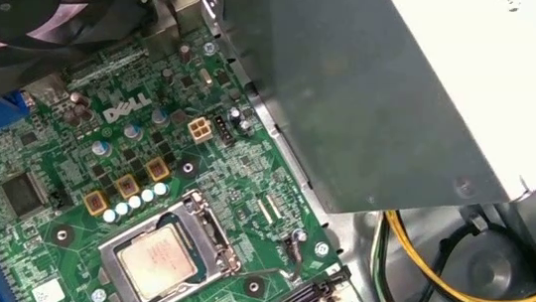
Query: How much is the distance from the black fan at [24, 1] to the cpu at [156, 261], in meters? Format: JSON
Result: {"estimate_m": 0.132}
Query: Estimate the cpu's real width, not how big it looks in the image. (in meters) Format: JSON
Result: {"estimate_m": 0.033}
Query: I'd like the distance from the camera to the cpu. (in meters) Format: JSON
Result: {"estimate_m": 0.207}
